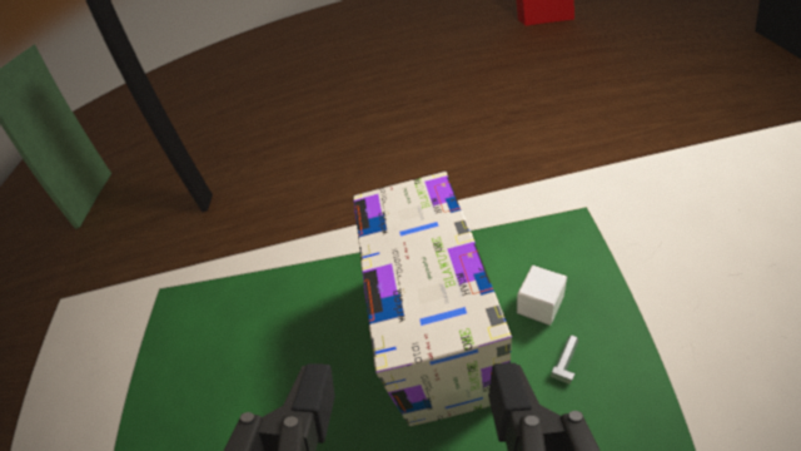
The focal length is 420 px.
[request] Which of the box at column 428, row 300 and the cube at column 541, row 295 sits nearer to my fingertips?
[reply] box
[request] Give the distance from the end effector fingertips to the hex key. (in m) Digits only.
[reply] 0.181
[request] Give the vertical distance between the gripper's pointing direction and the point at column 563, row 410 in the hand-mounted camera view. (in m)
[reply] down: 0.105
